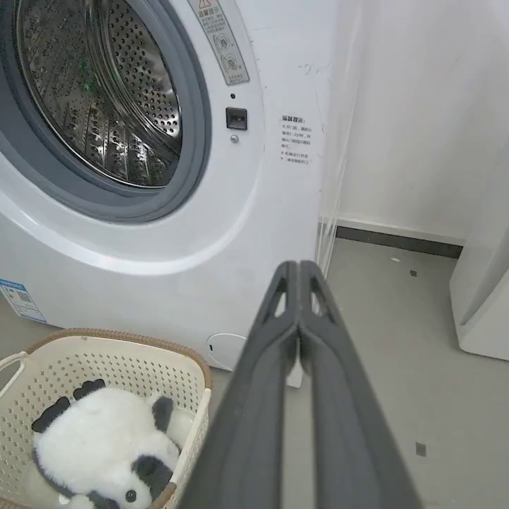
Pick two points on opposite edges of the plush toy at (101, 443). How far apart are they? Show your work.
True size ≈ 17.7 cm
Edge pixels: (34, 443), (174, 443)
Size in the image = 174 − 34 = 140 px
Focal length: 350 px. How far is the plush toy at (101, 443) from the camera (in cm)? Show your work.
Depth = focal length × true size / size in the image = 350 × 17.7 / 140 = 44.2 cm
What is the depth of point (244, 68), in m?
0.333
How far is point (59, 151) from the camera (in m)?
0.535
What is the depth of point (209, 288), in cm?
50.1
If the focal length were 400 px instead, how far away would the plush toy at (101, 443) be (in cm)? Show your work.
Depth = focal length × true size / size in the image = 400 × 17.7 / 140 = 50.6 cm
